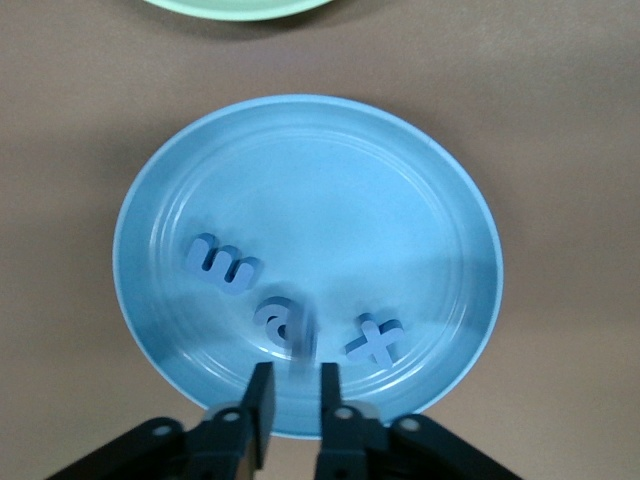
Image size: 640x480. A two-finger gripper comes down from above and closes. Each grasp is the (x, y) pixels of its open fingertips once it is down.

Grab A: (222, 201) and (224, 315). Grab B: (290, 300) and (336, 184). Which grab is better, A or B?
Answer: A

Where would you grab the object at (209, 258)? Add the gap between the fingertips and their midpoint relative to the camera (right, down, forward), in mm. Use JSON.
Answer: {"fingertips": [[206, 293], [240, 230]], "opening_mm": 45, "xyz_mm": [-55, 12, 213]}

